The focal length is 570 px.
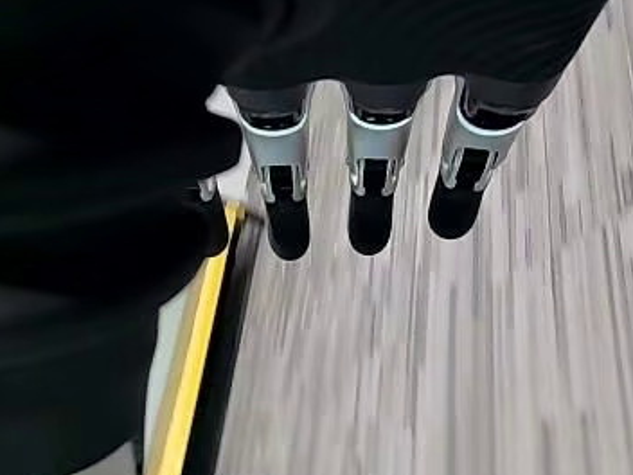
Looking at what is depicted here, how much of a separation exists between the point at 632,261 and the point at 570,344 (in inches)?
4.63

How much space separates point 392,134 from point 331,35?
0.07m

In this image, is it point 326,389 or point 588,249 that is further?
point 326,389

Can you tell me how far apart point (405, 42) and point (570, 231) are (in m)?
0.73

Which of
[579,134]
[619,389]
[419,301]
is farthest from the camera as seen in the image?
[419,301]

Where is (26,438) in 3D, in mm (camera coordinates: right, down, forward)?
(-32, 22, 62)

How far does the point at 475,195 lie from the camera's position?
0.16 meters

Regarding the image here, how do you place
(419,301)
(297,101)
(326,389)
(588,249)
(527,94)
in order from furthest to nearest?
(326,389)
(419,301)
(588,249)
(297,101)
(527,94)

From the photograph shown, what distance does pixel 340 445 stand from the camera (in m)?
1.00

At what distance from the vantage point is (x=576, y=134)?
2.649 ft

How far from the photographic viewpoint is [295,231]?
7.26 inches

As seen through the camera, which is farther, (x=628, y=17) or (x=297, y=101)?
(x=628, y=17)

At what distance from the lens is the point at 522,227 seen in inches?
32.49

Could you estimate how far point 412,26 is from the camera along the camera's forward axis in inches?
3.26

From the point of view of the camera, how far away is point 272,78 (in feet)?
0.31

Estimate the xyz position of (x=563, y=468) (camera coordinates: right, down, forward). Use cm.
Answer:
(28.4, 26.3, 60.9)

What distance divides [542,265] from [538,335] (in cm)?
10.0

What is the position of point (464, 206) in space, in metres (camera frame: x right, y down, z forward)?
(0.043, -0.009, 0.164)

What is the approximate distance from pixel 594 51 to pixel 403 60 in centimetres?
87.6

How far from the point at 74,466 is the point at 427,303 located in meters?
0.91

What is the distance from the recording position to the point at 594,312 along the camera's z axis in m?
0.66

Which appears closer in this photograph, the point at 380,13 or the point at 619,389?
the point at 380,13

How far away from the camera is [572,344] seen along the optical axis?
66.8 cm
